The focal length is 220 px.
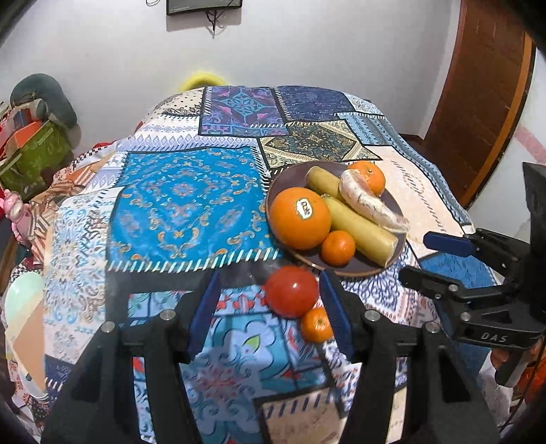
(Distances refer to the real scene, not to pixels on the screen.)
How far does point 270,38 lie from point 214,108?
3.046 feet

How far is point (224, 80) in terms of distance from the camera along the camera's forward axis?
3.468 ft

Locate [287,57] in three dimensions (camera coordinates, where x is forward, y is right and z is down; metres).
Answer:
(1.030, 0.092, -0.998)

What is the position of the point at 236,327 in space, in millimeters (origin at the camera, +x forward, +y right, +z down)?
(184, -34, 99)

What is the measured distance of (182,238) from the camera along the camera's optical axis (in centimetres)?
24.1

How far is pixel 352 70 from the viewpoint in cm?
116.3

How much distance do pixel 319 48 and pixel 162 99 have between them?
1.02m

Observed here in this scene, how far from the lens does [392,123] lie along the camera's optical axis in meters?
1.61

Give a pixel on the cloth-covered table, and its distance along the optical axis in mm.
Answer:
[186, 203], 272 mm

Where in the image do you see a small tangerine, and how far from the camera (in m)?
(316, 324), 0.169 m

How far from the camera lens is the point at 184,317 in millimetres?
74

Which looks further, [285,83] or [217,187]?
[285,83]

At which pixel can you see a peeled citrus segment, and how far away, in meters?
(370, 199), 0.216 meters

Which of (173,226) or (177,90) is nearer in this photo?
(173,226)

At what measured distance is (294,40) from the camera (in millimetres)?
948

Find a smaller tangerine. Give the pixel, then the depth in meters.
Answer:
(338,247), 0.211 meters

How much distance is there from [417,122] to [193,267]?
7.764 ft

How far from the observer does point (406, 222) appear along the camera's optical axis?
214mm

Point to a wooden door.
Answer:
(481, 97)

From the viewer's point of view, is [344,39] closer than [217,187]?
No

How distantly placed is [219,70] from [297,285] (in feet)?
4.20

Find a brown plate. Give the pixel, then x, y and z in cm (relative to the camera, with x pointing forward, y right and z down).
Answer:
[362, 266], at (22.7, 10.1, 5.0)

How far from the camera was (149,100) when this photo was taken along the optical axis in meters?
0.98
